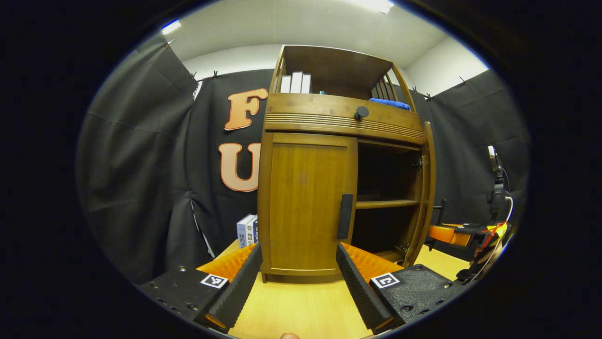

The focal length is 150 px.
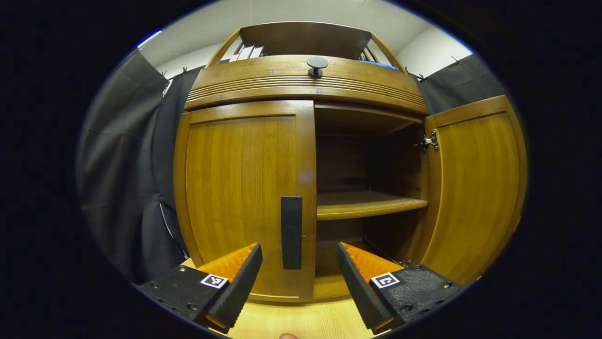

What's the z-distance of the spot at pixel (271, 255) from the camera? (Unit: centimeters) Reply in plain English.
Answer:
23.5 cm from the camera.
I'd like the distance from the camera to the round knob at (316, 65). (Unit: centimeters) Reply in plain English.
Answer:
Roughly 20.9 cm.
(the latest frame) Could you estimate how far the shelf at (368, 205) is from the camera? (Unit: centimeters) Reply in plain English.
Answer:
That's 30.2 cm.
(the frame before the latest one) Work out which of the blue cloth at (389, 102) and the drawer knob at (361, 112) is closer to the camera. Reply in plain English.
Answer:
It's the drawer knob.
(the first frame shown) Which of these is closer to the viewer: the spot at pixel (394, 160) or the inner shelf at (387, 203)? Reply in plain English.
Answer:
The inner shelf at (387, 203) sits closer.
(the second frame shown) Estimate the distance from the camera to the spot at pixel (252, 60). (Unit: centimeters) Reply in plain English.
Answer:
Roughly 24.7 cm.
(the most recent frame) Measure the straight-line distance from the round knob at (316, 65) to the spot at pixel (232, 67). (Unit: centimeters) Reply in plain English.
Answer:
They're about 19.6 cm apart.
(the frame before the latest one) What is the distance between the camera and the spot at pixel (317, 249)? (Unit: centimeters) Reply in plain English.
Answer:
Estimated at 40.0 cm.
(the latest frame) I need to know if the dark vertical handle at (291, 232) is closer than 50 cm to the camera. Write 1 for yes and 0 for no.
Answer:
1
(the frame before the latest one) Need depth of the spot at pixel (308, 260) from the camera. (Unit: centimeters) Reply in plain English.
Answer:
It's roughly 40.0 cm from the lens.
